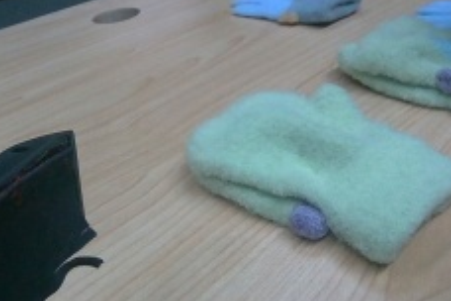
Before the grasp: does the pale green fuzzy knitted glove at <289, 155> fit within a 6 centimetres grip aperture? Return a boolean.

false

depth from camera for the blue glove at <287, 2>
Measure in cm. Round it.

About 39 centimetres.

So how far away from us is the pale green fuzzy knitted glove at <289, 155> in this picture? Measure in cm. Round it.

About 18 centimetres.

